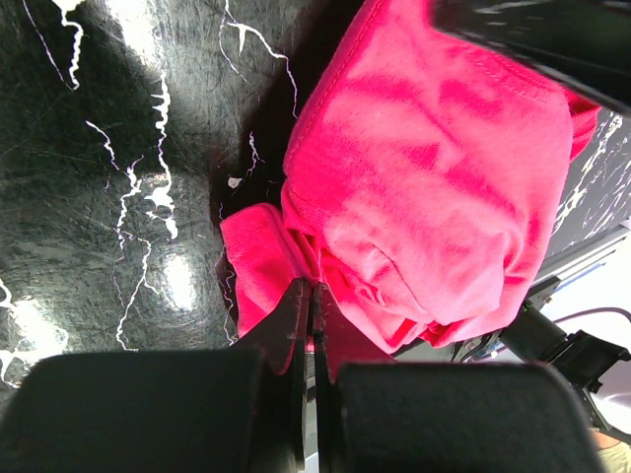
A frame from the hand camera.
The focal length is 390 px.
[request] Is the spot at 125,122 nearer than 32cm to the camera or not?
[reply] yes
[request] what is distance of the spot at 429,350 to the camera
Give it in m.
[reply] The camera is 0.433m from the spot at 429,350.
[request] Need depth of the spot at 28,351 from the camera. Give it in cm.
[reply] The spot at 28,351 sits about 16.3cm away.
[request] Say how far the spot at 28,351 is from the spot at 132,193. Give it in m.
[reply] Just about 0.085m.
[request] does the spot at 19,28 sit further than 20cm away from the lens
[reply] no
